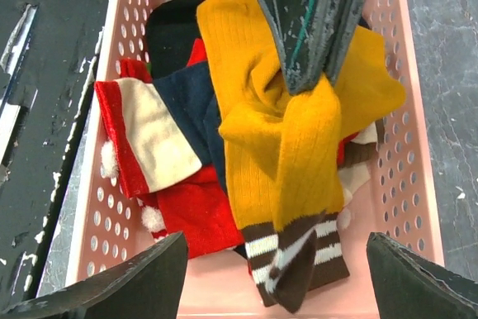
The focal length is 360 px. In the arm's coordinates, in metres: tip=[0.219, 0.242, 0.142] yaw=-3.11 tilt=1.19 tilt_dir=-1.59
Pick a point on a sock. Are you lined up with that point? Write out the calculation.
Sock: pixel (284, 149)
Where the gripper would land, going straight down: (273, 245)
Error right in the picture ≈ 0.000 m
Error up in the picture ≈ 0.029 m
Picture right, in the arm's axes = (cos(yaw), sin(yaw)) = (cos(-3.11), sin(-3.11)) = (-1.000, -0.032)
Picture up, in the arm's axes = (-sin(yaw), cos(yaw)) = (0.032, -1.000)
Move = error right · picture right + error up · picture up = 0.000 · (-1.000, -0.032) + 0.029 · (0.032, -1.000) = (0.001, -0.029) m
New position = tip + move = (0.219, 0.242) + (0.001, -0.029) = (0.220, 0.213) m
Length of the move = √(0.001² + (-0.029)²) = 0.029 m
Lined up (within 0.02 m)? 0.029 ≥ 0.02, so no
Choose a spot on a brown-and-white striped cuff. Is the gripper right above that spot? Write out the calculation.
Brown-and-white striped cuff: pixel (295, 258)
Where the gripper would land, going straight down: (273, 245)
Error right in the picture ≈ 0.011 m
Error up in the picture ≈ -0.005 m
Picture right, in the arm's axes = (cos(yaw), sin(yaw)) = (cos(-3.11), sin(-3.11)) = (-1.000, -0.032)
Picture up, in the arm's axes = (-sin(yaw), cos(yaw)) = (0.032, -1.000)
Move = error right · picture right + error up · picture up = 0.011 · (-1.000, -0.032) + (-0.005) · (0.032, -1.000) = (-0.011, 0.005) m
New position = tip + move = (0.219, 0.242) + (-0.011, 0.005) = (0.208, 0.247) m
Length of the move = √((-0.011)² + 0.005²) = 0.012 m
Lined up (within 0.02 m)? 0.012 < 0.02, so yes
